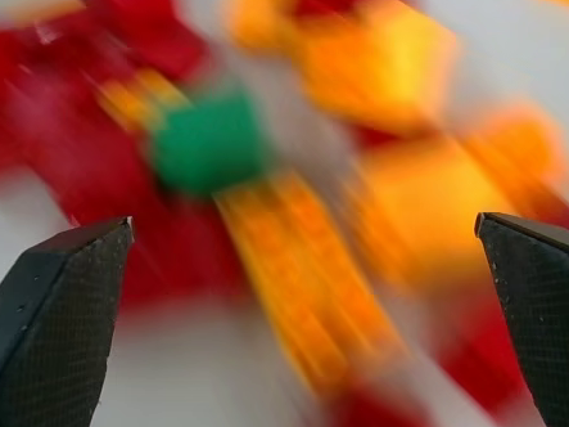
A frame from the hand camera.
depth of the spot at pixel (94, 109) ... 18.3 cm
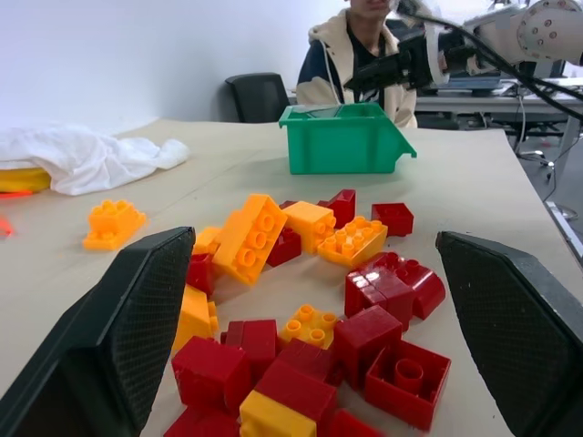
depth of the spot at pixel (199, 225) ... 36.2 cm
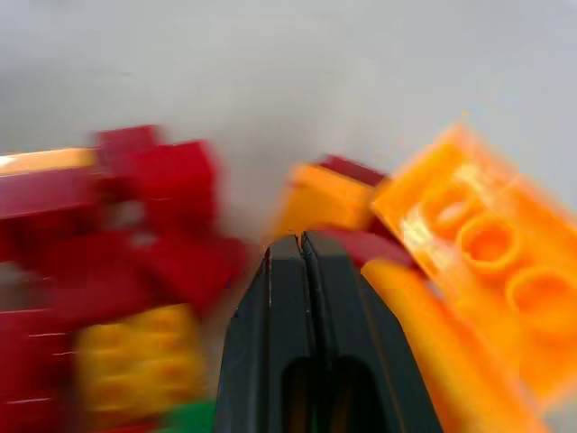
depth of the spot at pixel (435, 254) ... 10.3 cm
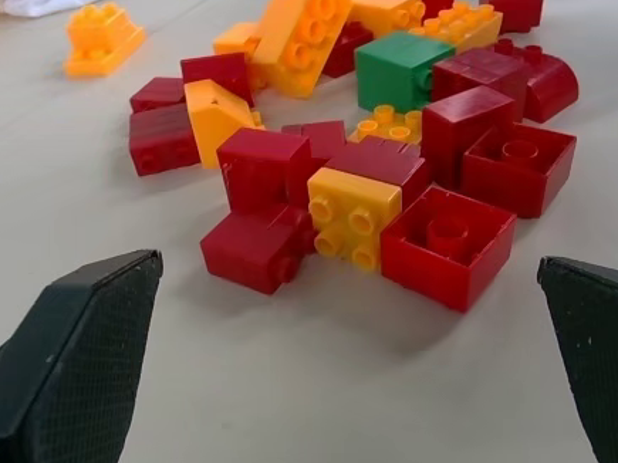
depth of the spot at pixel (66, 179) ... 27.0 cm
